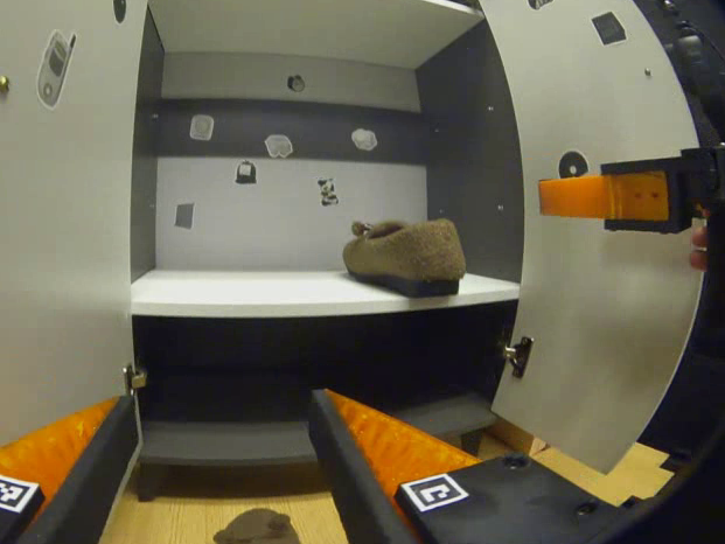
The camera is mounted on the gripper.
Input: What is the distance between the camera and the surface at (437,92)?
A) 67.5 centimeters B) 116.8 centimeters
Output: A
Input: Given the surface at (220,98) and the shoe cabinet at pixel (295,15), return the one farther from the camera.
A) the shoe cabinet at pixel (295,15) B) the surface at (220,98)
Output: B
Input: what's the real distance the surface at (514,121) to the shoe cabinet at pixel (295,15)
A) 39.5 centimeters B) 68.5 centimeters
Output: A
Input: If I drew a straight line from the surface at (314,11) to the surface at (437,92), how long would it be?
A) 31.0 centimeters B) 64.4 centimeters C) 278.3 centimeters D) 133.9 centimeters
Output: A
